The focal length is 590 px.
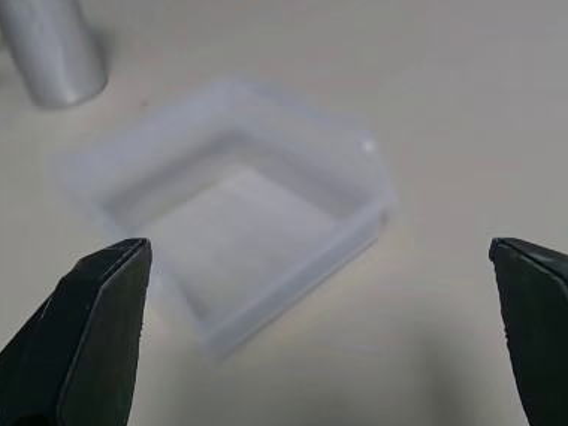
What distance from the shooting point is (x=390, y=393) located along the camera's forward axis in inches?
7.20

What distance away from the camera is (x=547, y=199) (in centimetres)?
23.9

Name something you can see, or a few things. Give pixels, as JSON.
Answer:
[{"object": "box", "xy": [230, 208]}]

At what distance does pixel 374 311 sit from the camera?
210 millimetres

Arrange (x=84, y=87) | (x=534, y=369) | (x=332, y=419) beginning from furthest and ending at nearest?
(x=84, y=87), (x=332, y=419), (x=534, y=369)

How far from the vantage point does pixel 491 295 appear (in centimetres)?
20.9

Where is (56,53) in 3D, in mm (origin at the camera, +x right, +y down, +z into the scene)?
(-143, -100, 367)

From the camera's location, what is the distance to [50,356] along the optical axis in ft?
0.27

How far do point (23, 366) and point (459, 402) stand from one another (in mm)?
136

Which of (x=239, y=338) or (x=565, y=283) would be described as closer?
(x=565, y=283)

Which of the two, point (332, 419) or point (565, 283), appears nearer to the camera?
point (565, 283)

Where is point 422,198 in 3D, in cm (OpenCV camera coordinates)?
(5.9, -0.6, 25.3)

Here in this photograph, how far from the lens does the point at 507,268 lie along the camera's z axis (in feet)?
0.39

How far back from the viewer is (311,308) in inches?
8.50

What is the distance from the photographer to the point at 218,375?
0.20m

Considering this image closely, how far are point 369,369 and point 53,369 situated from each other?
0.13 metres

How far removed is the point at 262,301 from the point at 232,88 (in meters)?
0.14

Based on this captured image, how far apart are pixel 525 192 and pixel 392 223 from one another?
0.186 feet
